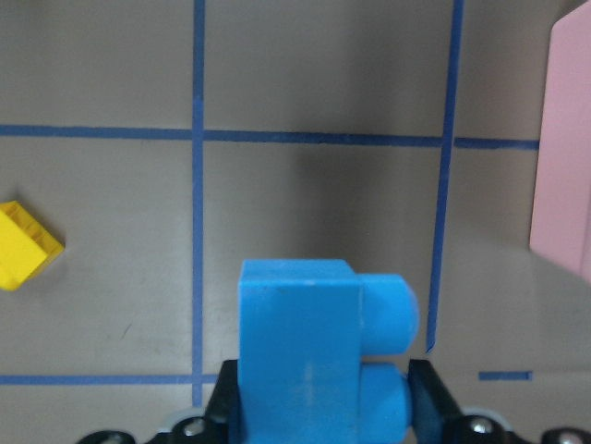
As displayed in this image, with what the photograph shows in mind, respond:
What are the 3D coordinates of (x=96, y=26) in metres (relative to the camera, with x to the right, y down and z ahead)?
(-0.182, -0.178, 0.386)

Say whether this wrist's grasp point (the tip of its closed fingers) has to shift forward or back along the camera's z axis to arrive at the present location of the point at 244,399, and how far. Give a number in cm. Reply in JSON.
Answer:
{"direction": "back", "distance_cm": 2.9}

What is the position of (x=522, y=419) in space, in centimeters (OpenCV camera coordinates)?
(24.3, 21.2, 46.2)

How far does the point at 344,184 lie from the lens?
41.8 centimetres

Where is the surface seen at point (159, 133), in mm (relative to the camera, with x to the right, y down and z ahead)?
(-130, -84, 402)

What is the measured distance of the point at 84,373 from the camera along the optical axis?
43.0 centimetres

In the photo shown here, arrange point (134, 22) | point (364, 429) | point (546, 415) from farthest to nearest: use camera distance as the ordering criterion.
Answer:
point (546, 415) → point (134, 22) → point (364, 429)

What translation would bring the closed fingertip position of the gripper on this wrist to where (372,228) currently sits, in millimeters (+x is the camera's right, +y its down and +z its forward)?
(62, -53, 265)

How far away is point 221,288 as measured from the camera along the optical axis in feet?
1.397

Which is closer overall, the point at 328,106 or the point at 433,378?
the point at 433,378

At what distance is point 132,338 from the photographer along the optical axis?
0.428 m

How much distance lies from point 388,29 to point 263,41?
117 mm

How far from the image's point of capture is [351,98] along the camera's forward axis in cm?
40.7

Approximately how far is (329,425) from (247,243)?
29.7 centimetres

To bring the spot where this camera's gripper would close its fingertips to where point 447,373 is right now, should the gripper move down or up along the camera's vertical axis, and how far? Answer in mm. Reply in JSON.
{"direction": "down", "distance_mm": 100}

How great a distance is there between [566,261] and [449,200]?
4.48 inches

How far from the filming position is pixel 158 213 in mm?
412

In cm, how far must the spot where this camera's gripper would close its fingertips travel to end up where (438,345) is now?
32.3

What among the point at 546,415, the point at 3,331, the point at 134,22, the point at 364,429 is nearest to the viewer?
the point at 364,429

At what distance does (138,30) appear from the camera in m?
0.389

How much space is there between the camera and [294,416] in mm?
132

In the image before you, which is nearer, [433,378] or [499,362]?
[433,378]

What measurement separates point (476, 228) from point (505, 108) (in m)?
0.120

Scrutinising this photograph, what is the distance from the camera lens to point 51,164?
1.317 ft

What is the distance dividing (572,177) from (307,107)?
241mm

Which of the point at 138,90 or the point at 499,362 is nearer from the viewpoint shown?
the point at 138,90

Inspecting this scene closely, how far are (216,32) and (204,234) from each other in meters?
0.188
